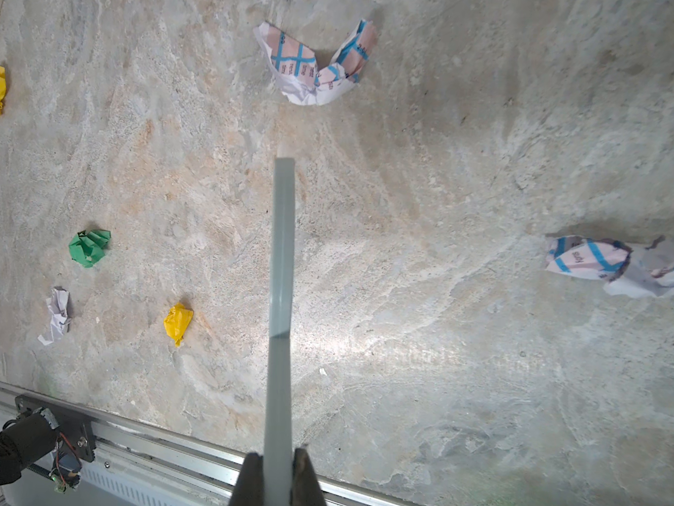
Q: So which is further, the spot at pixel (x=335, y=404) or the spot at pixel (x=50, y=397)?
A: The spot at pixel (x=50, y=397)
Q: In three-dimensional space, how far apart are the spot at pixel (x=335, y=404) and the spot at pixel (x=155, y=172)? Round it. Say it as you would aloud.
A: Twenty-seven centimetres
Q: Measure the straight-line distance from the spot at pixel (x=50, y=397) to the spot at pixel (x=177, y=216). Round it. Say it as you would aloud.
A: Forty-one centimetres
